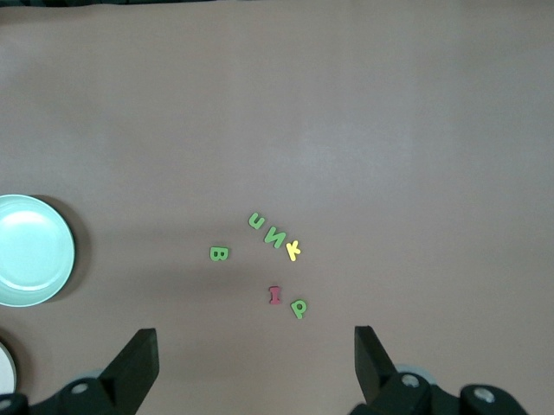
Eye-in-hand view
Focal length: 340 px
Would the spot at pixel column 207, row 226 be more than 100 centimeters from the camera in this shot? No
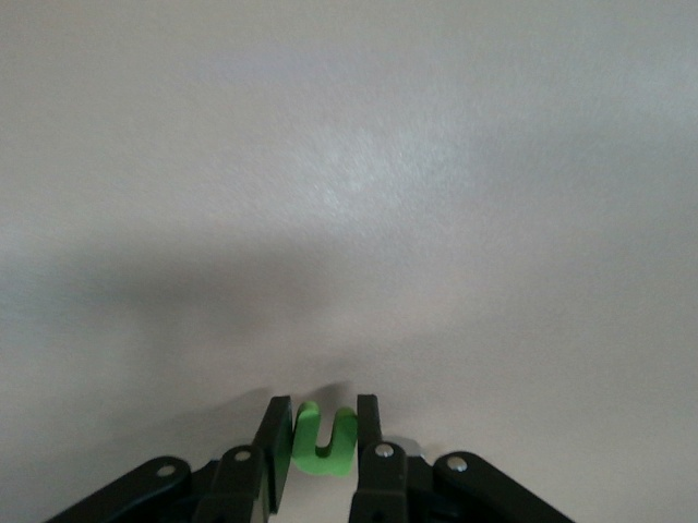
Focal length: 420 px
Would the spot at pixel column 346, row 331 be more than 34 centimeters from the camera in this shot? No
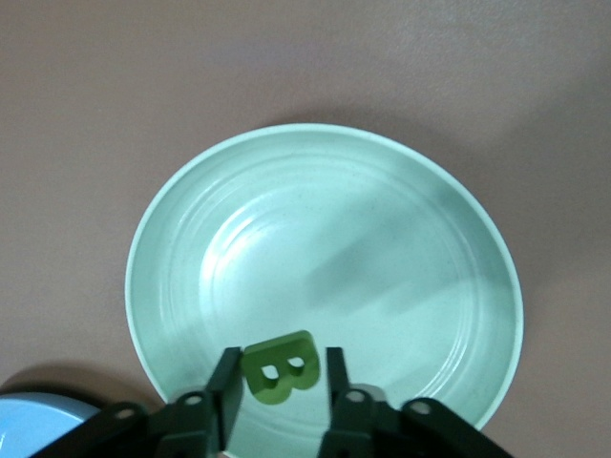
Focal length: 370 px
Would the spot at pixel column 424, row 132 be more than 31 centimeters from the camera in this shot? No
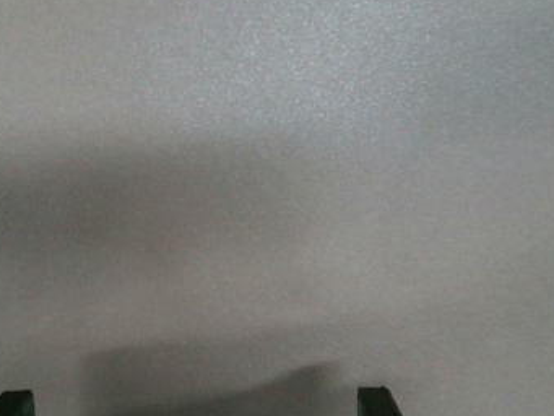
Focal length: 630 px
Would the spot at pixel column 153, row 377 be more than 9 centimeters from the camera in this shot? Yes
